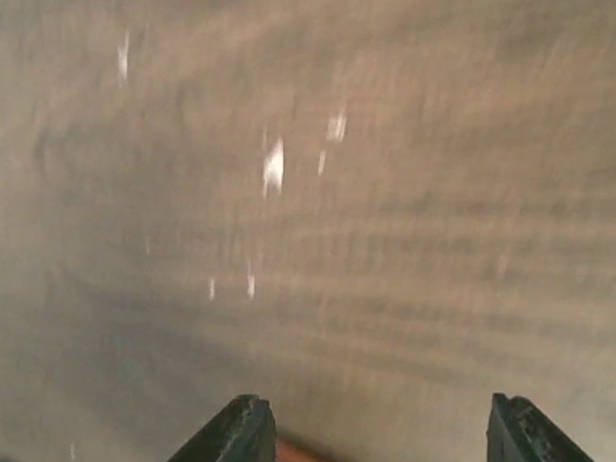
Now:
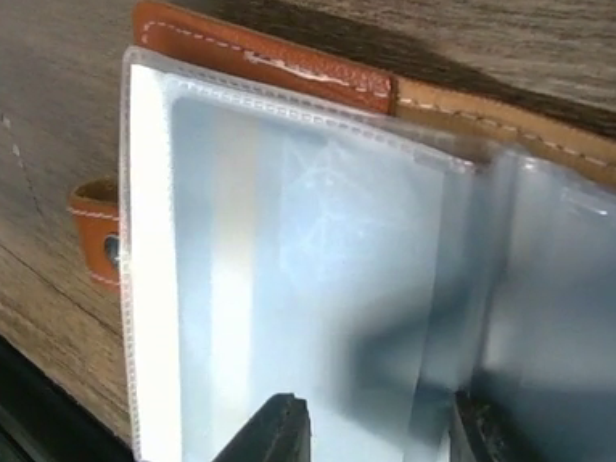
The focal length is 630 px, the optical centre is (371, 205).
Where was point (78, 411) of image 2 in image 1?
out of view
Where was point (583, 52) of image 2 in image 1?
out of view
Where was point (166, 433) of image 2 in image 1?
out of view
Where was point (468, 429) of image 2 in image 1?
on the gripper
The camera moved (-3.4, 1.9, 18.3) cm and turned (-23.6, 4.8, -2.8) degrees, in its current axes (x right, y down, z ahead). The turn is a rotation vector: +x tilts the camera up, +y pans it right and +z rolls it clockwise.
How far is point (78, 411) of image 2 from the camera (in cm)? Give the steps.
In image 1: out of view, so can't triangulate
Depth by eye: about 24.4 cm
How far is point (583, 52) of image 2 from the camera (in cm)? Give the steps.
In image 1: out of view, so can't triangulate
Depth by eye: about 7.4 cm
